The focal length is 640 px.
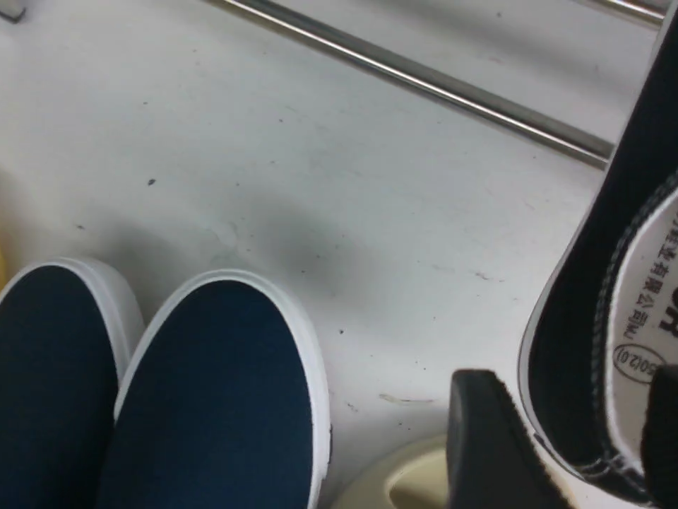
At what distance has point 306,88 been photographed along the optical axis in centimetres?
33.6

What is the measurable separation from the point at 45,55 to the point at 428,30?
223 millimetres

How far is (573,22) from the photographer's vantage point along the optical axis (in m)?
0.315

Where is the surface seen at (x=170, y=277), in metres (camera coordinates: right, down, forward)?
(-0.089, 0.012, 0.333)

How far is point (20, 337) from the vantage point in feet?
0.892

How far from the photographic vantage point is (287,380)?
0.249 metres

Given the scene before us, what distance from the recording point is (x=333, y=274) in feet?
1.046

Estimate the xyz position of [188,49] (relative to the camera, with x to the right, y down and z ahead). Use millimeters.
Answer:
(-84, -114, 354)

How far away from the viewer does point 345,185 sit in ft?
1.064

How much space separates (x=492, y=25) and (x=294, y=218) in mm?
137

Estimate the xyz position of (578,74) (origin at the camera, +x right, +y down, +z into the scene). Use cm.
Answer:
(11.2, -8.5, 31.0)

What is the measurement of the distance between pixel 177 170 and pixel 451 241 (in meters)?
0.150

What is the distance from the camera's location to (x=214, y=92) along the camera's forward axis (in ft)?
1.138

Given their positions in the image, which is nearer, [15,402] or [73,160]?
[15,402]

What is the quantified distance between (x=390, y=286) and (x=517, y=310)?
5.9 cm

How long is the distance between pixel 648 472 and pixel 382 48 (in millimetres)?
260

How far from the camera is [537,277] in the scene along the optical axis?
0.983ft

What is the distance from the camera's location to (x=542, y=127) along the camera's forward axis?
309 mm

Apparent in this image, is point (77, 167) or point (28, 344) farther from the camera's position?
point (77, 167)

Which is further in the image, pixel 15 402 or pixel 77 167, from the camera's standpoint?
pixel 77 167

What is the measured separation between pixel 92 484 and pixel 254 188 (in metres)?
0.160
